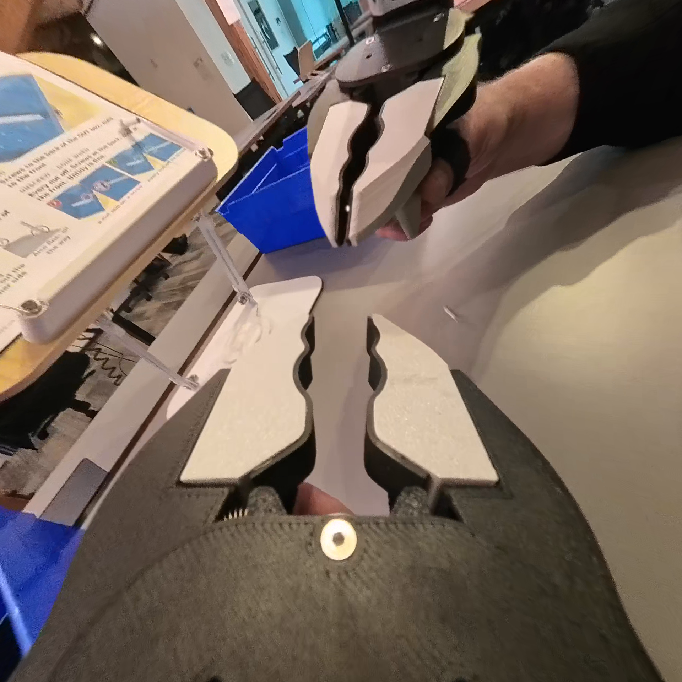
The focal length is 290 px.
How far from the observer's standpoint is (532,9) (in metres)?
1.231

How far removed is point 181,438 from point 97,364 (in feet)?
12.206

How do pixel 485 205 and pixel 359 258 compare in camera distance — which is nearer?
pixel 485 205

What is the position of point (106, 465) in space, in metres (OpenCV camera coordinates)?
(-0.299, 0.159, 0.364)

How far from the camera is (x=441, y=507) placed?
6.3cm

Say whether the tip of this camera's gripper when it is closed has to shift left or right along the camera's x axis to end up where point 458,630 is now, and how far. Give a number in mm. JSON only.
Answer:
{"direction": "right", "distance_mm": 16}

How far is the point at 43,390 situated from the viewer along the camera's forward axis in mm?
1538

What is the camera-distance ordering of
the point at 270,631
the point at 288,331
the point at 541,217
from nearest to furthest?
1. the point at 270,631
2. the point at 288,331
3. the point at 541,217

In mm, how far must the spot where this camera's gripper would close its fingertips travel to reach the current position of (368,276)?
204

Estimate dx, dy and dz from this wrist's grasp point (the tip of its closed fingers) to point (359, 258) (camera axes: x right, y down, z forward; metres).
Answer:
(0.024, -0.096, 0.223)

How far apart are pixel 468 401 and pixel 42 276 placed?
286 mm

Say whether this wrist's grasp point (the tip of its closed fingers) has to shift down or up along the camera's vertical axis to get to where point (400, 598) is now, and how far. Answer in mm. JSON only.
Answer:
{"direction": "down", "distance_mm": 49}

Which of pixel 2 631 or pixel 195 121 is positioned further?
pixel 195 121

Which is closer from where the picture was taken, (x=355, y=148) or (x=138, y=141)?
(x=355, y=148)

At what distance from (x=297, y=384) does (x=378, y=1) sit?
22.5 centimetres

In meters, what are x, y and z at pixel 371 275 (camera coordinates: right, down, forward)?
(0.035, -0.075, 0.331)

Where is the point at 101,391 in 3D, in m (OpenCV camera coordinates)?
(-2.145, 0.450, 2.562)

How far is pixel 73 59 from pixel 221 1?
14.741 feet

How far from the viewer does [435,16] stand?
0.158 m

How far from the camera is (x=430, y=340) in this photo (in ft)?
0.782

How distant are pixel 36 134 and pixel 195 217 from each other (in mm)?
136

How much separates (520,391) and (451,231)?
7.69 inches

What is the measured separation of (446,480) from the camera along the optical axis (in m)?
0.062

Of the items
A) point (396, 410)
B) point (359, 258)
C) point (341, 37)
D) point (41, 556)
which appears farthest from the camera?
point (341, 37)

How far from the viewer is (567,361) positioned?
0.179 meters

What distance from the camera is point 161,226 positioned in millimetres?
243

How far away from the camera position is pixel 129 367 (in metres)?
2.601
